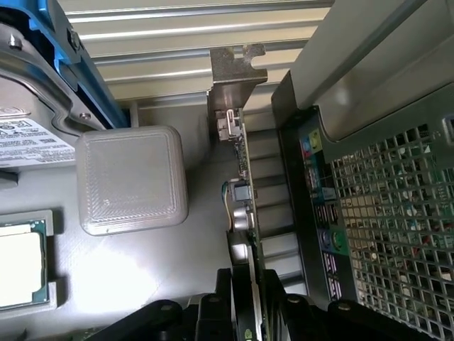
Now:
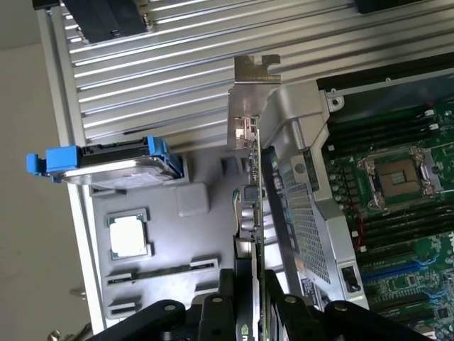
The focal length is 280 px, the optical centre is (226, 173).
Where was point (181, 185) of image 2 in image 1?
hidden
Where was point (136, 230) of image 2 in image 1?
[30, 254]
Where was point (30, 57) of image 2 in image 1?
out of view
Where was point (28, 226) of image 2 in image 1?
out of view
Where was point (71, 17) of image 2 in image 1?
out of view
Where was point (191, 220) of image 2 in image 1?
[145, 234]
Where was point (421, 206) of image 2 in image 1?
out of view
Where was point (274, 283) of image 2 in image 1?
on the gripper
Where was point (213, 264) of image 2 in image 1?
hidden
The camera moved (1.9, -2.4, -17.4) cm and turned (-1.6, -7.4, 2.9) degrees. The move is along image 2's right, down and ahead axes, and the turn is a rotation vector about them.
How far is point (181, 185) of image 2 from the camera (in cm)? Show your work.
In image 1: hidden, so can't triangulate
Depth ≈ 37.6 cm
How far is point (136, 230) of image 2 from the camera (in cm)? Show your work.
In image 1: (30, 254)
Lens distortion: small
Corrected for the turn = (30, 254) rotated by (1.6, 7.4, -2.9) degrees = (85, 248)
Shift in x = 85 - 136 = -51 px
Pixels from centre = 85 - 226 = -141 px
Depth = (focal length * move right - pixels from centre * move ahead) / shift = (280 * 1.9 - (-141) * (-17.4)) / (-51) = (532 - 2453.4) / (-51) = -1921.4 / (-51) = 37.7 cm
